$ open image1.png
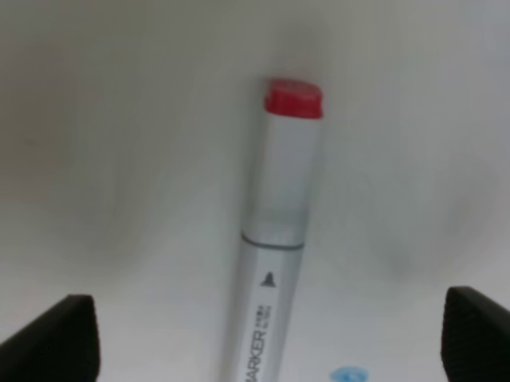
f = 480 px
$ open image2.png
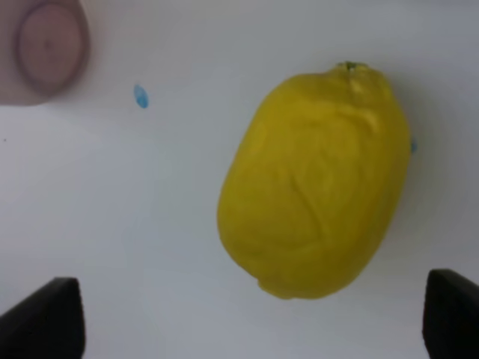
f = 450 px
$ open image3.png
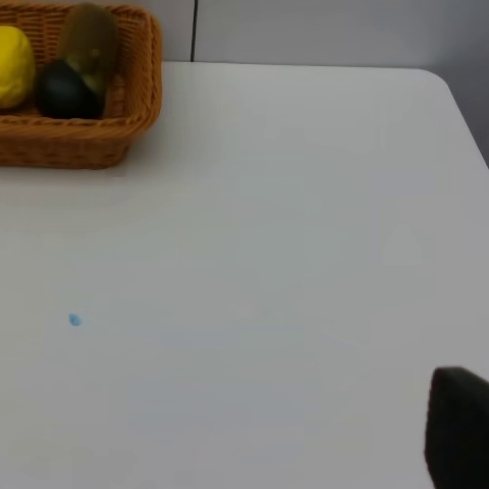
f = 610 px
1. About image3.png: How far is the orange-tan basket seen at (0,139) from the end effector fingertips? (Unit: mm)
427 mm
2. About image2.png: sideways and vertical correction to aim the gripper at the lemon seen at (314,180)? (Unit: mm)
Right 20 mm, up 19 mm
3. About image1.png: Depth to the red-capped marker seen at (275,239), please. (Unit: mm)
128 mm
